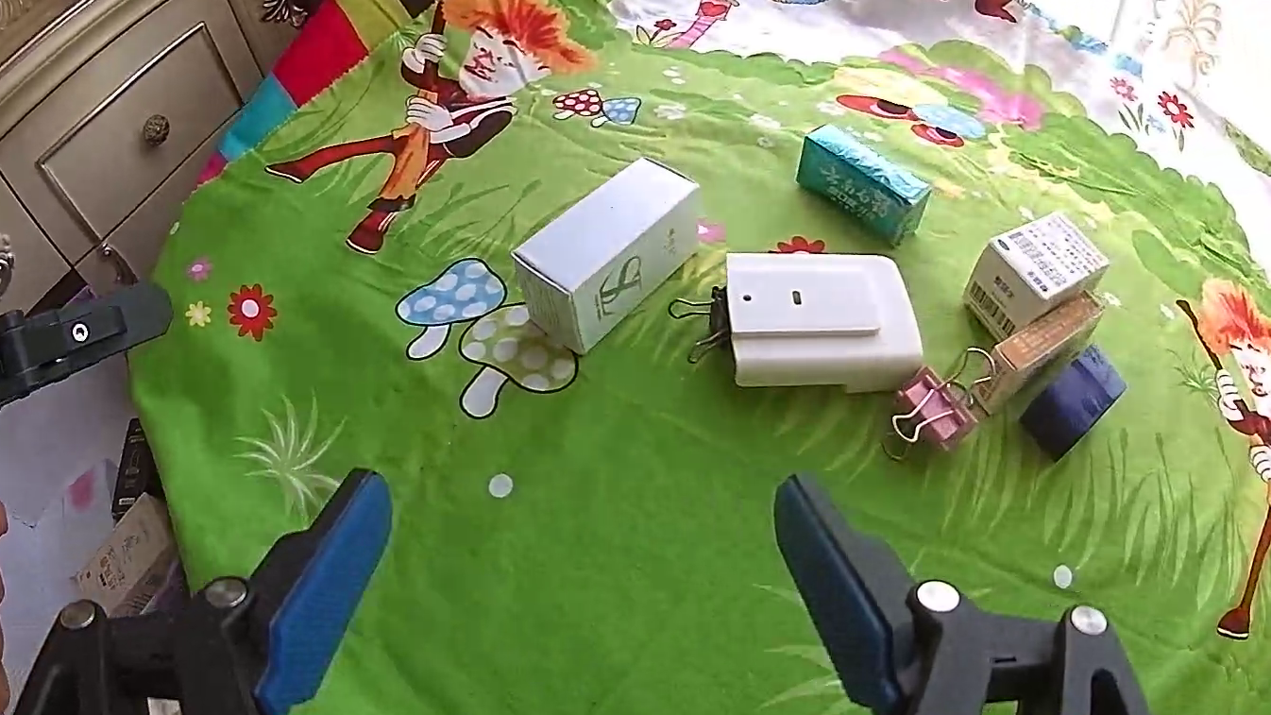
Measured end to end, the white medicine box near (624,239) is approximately 0.092 m.
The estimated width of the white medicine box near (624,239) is 0.051 m.
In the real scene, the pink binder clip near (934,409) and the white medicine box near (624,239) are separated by 0.142 m, point to point.
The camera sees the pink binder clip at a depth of 0.192 m.
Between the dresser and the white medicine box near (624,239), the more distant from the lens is the dresser.
